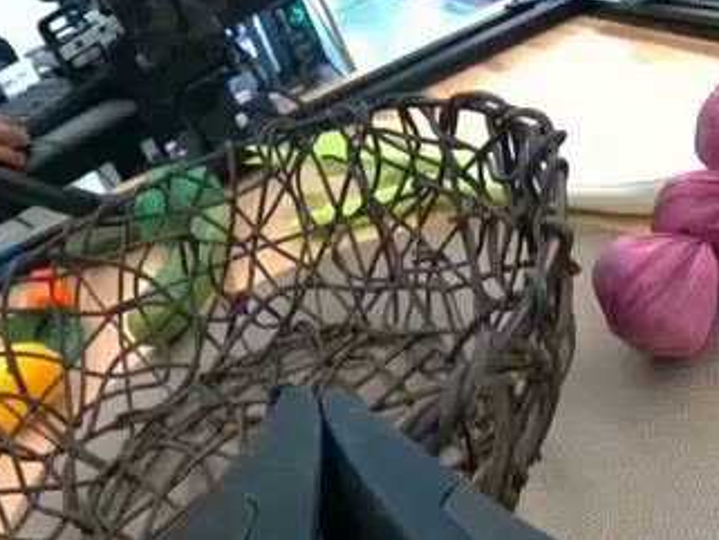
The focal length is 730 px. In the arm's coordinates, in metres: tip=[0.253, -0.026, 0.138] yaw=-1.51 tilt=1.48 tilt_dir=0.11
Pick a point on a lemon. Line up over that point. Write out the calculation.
Lemon: pixel (3, 406)
Spot straight below the gripper: below the picture
Error right in the picture: about -0.248 m
Error up in the picture: about 0.303 m
Picture right, in the arm's axes = (cos(yaw), sin(yaw)) = (cos(-1.51), sin(-1.51)) = (0.061, -0.998)
Picture up, in the arm's axes = (-sin(yaw), cos(yaw)) = (0.998, 0.061)
Move = error right * picture right + error up * picture up = -0.248 * (0.061, -0.998) + 0.303 * (0.998, 0.061) = (0.287, 0.266) m
Target = tip + move = (0.253, -0.026) + (0.287, 0.266) = (0.540, 0.240) m
Length of the move = sqrt(0.287^2 + 0.266^2) = 0.391 m
Lined up before the move (within 0.02 m)? 0.391 >= 0.02, so no
